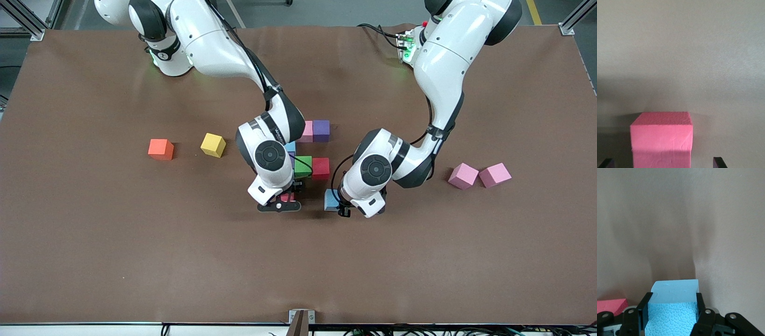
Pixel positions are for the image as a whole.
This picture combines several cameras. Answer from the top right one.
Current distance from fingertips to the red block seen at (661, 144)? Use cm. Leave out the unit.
2.2
